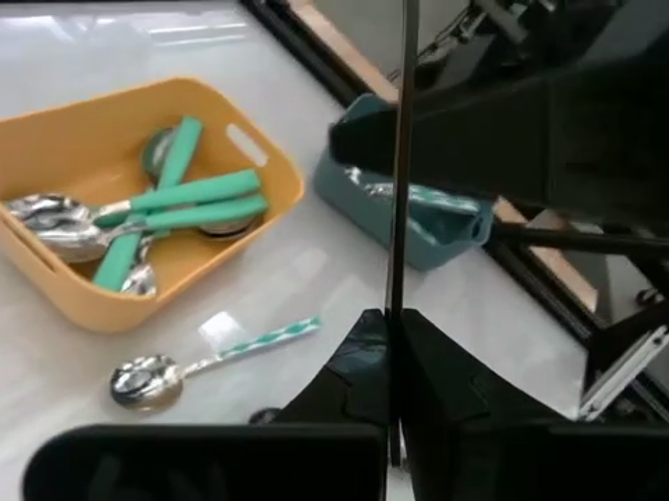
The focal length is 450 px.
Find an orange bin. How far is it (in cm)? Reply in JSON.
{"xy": [60, 150], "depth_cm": 31.7}
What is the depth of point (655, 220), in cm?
11.1
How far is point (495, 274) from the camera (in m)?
0.614
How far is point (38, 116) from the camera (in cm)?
28.2
